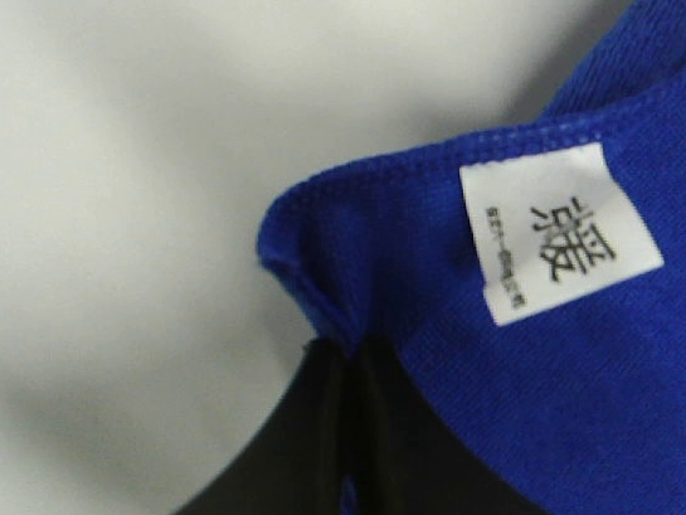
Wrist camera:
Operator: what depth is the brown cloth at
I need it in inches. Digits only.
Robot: not found
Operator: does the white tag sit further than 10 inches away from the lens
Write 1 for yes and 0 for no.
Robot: 0
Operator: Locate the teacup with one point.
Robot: teacup not found
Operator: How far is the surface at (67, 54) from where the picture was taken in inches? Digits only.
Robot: 6.3
